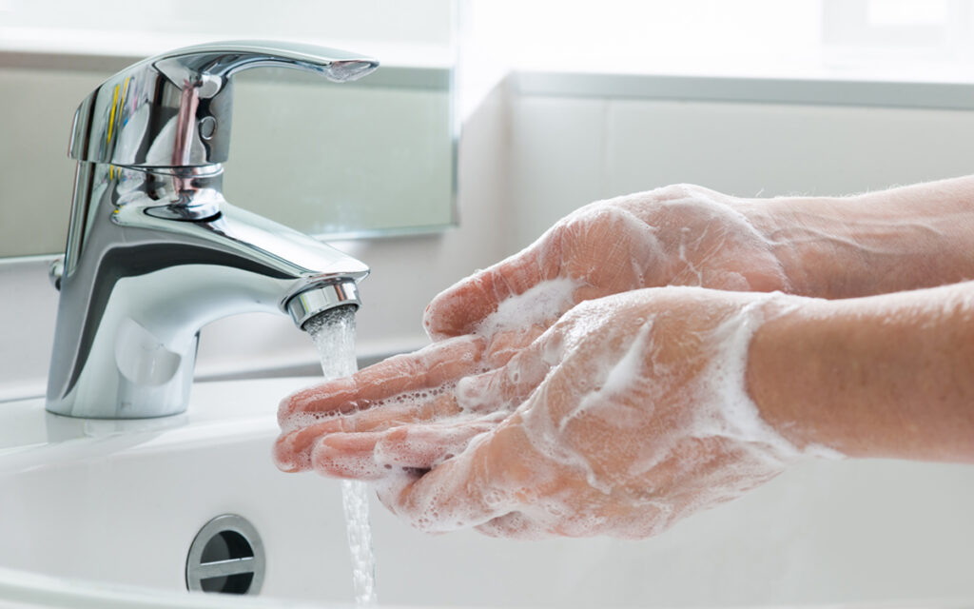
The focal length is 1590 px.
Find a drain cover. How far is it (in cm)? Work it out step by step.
Position in the image: (226, 558)
Edges: (203, 591), (250, 524)
Apparent size = √((250 − 203)² + (591 − 524)²) = 82 px
True size ≈ 3.1 cm
Depth = focal length × true size / apparent size = 1590 × 3.1 / 82 = 60.1 cm
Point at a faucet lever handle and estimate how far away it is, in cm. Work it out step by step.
Position in the image: (188, 103)
Edges: (68, 149), (372, 58)
Apparent size = √((372 − 68)² + (149 − 58)²) = 317 px
True size ≈ 11.2 cm
Depth = focal length × true size / apparent size = 1590 × 11.2 / 317 = 56.2 cm
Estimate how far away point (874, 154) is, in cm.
70.0
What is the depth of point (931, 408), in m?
0.431
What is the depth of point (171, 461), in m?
0.612
